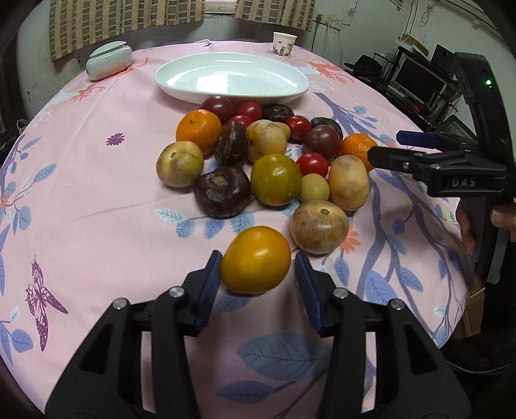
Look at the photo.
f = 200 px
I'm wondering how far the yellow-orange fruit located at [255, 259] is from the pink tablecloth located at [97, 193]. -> Approximately 153 mm.
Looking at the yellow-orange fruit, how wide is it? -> Approximately 35 mm.
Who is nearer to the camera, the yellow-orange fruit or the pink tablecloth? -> The yellow-orange fruit.
